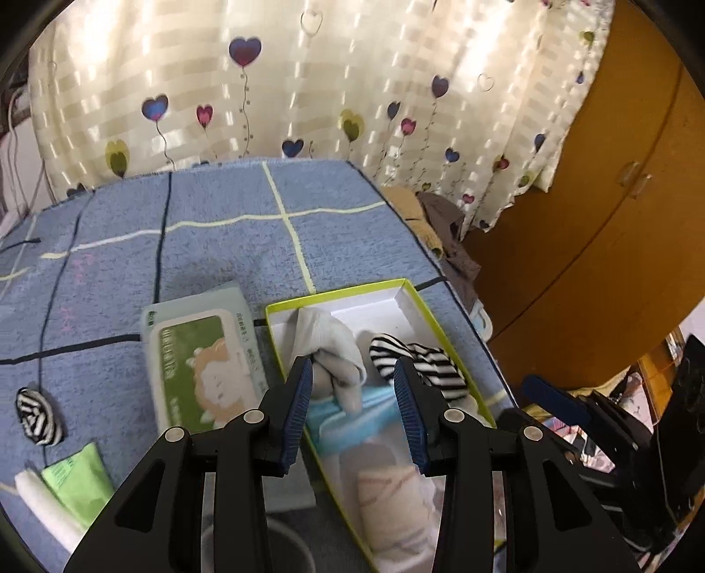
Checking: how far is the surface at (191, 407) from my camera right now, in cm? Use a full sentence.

The surface at (191, 407) appears at a camera distance of 12.4 cm.

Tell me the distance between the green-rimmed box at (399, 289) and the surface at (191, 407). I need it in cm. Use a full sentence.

The green-rimmed box at (399, 289) and the surface at (191, 407) are 23.3 cm apart.

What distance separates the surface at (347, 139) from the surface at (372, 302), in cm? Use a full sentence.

A straight line from the surface at (347, 139) to the surface at (372, 302) would be 43.6 cm long.

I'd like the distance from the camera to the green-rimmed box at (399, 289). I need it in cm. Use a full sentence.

The camera sees the green-rimmed box at (399, 289) at a depth of 29.4 cm.

